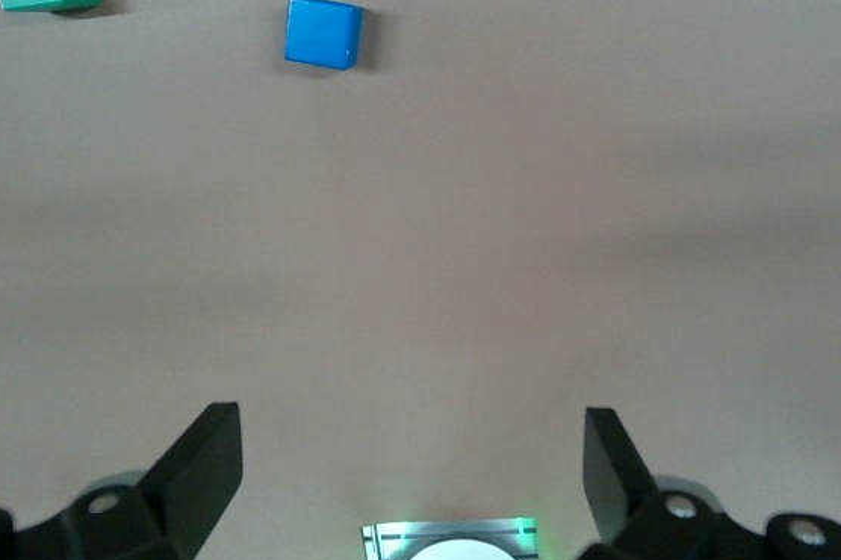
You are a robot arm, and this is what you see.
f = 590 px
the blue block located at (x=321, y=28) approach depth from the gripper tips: 30.6 cm
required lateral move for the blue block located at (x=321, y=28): left
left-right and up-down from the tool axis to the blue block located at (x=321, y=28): left 9.1 cm, then up 16.4 cm
